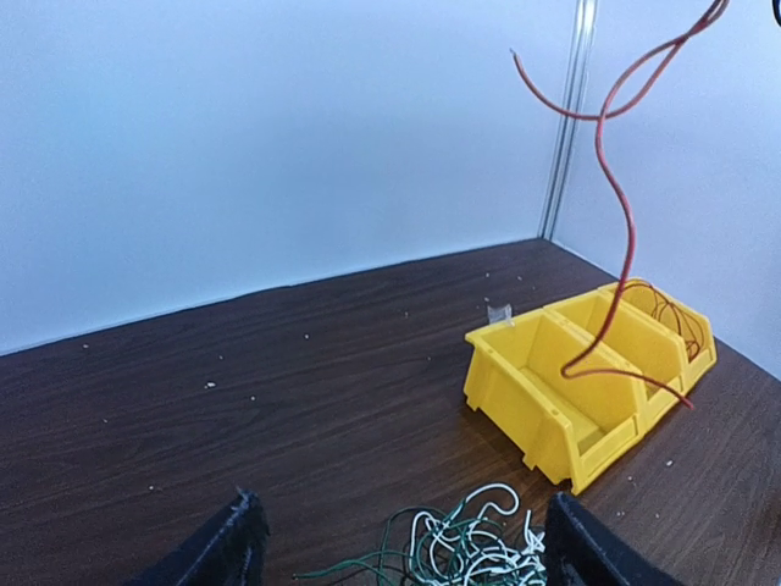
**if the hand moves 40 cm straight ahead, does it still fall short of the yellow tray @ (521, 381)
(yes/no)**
no

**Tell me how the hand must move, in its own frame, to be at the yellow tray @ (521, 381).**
10.2 cm right, 11.4 cm down and 22.2 cm forward

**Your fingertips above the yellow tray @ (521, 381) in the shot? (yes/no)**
no

